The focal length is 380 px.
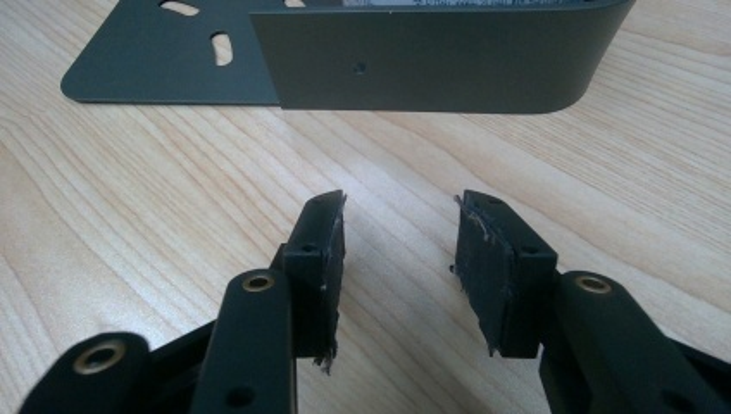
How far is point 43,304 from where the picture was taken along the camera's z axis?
0.113 m

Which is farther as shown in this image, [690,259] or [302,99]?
[302,99]

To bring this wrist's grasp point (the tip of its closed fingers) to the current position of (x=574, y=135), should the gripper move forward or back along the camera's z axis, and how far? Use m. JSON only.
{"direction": "forward", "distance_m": 0.019}

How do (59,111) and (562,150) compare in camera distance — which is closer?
(562,150)

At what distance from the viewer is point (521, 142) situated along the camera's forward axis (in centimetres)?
13.1

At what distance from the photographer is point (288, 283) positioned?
0.231 feet

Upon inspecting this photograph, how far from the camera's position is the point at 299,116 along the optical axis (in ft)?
0.475

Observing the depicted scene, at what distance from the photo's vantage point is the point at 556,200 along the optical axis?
0.119 metres

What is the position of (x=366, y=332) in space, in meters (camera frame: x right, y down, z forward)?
(0.000, 0.034, 0.102)

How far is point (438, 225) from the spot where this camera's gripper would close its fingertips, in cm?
1.5

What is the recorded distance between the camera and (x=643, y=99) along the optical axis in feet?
0.451

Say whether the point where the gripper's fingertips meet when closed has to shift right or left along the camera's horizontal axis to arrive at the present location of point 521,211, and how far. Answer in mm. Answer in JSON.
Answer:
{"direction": "right", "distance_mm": 40}

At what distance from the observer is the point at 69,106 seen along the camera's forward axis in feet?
0.516

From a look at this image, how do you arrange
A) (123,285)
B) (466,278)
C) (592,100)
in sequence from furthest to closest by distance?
(592,100), (123,285), (466,278)

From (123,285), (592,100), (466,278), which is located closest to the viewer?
(466,278)

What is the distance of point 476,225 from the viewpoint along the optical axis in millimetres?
81

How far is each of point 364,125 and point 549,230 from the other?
0.073m

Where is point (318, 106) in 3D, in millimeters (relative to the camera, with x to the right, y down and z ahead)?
(-18, -39, 144)

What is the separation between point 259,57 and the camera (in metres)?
0.162

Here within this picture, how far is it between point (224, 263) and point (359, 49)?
80 mm

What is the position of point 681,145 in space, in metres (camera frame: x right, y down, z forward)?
(0.107, -0.021, 0.126)

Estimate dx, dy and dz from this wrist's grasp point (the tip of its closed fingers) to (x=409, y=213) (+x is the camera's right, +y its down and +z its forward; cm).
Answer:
(0.5, -0.5, 0.8)

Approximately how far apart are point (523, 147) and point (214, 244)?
0.109m

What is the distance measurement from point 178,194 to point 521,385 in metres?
0.121

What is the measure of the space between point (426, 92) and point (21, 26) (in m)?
0.210

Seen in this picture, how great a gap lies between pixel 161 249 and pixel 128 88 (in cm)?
8.2

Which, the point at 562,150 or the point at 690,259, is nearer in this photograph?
the point at 690,259
